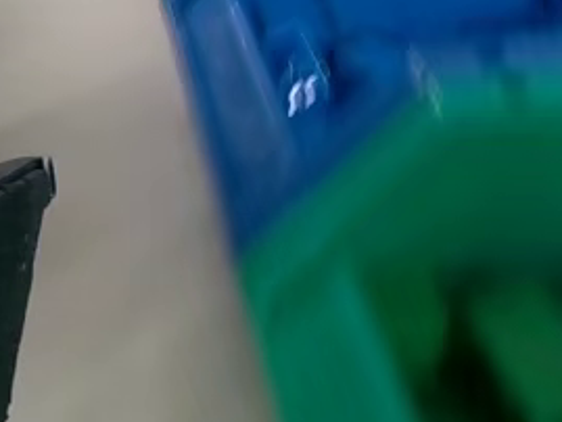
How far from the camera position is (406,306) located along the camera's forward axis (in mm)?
186

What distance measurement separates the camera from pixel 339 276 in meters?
0.17

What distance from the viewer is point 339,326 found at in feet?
0.56

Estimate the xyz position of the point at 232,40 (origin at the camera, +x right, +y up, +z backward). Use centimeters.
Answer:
(-1.4, 4.9, -23.6)

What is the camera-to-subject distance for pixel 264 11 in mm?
264

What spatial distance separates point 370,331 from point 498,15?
0.18 m

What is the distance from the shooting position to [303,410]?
6.74 inches

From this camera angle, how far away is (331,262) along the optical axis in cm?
17.8

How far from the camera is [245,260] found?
0.635 ft

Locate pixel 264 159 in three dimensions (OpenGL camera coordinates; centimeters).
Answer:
(-0.4, 1.3, -20.2)

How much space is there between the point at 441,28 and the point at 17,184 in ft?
0.77

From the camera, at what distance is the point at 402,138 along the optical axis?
0.554 feet

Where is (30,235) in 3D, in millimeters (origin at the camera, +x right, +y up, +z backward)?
(-28, -3, -95)

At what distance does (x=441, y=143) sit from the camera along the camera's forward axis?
0.546ft
